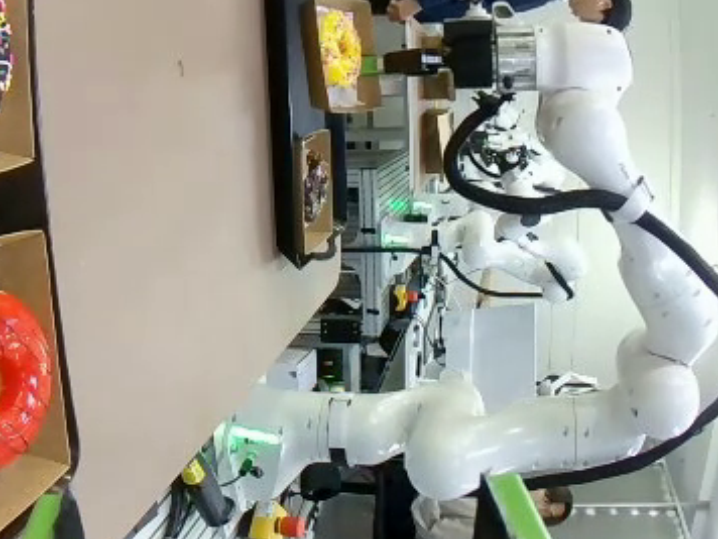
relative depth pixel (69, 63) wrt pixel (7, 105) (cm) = 10.2
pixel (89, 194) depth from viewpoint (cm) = 48.5
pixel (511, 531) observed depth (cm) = 12.0
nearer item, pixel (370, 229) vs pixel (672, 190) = pixel (370, 229)
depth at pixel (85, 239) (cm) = 48.3
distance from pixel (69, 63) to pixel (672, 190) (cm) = 449.3
